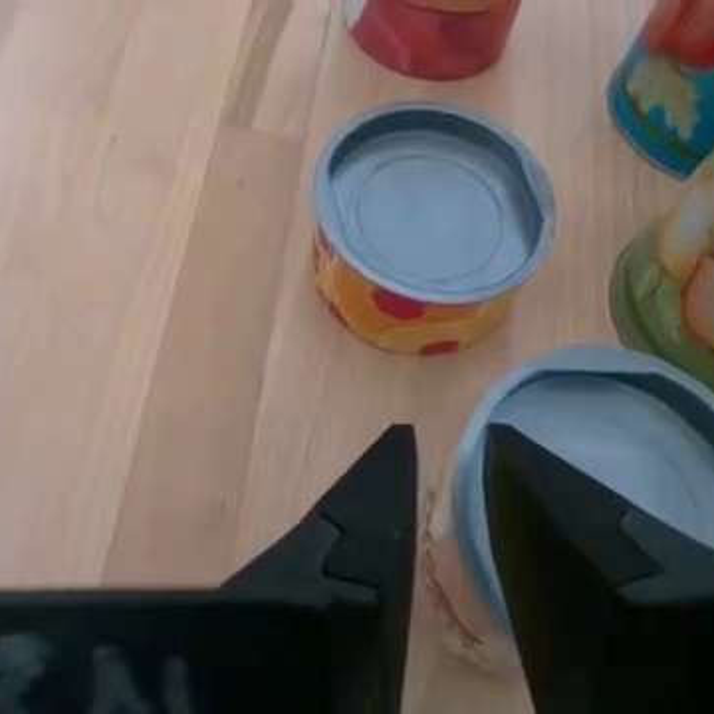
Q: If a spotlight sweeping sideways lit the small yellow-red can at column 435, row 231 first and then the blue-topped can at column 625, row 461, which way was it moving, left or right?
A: Right.
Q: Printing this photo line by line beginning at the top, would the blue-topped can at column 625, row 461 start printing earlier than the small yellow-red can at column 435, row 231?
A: No.
